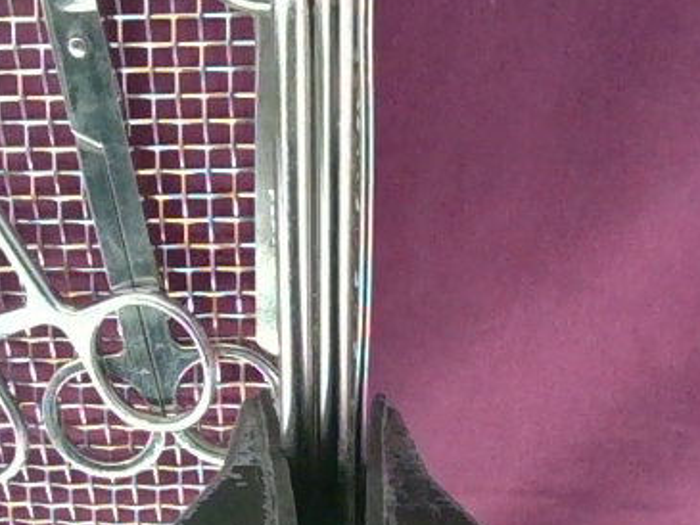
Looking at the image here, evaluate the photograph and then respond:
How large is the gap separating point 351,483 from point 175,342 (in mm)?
83

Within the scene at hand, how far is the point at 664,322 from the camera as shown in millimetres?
177

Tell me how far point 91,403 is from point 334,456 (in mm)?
91

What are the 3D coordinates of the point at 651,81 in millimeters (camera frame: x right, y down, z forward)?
(57, -34, 161)

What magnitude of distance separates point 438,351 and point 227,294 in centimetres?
4.8

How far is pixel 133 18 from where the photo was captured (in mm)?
155

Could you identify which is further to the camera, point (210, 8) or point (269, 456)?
point (210, 8)

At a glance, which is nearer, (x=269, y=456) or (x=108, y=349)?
(x=269, y=456)

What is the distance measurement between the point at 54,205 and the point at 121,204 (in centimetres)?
1.4

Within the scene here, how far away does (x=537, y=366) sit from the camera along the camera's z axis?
0.595ft

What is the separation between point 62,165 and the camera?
0.535 feet

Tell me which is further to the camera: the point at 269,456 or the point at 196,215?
the point at 196,215

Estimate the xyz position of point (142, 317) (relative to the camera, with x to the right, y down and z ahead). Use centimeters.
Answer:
(-4.3, 1.2, 17.2)

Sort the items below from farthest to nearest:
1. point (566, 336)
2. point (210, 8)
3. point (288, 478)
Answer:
point (566, 336) > point (210, 8) > point (288, 478)

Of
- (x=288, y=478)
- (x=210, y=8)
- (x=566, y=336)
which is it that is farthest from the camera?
(x=566, y=336)

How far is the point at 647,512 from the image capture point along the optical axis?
0.193 metres

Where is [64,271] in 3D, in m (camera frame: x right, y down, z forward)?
(-0.059, 0.002, 0.169)

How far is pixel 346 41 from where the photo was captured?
0.328 feet

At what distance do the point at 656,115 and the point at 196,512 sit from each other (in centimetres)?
12.0

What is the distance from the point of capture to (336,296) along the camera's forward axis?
109 millimetres

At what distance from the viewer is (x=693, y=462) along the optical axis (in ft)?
0.618

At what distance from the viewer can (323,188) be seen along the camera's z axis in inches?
4.11

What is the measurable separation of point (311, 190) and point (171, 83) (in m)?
0.066
